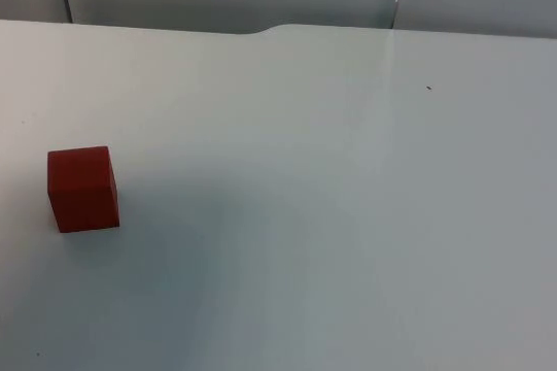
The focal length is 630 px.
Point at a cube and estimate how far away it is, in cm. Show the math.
Pixel: (81, 190)
Edges: (77, 149), (86, 228)
Size in pixels = √((86 - 77)² + (228 - 149)²) = 80 px
True size ≈ 6.4 cm
Depth = focal length · true size / size in pixels = 630 · 6.4 / 80 = 50.4 cm
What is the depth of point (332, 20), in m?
0.80
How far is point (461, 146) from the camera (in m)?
0.60
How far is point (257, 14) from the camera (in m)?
0.80
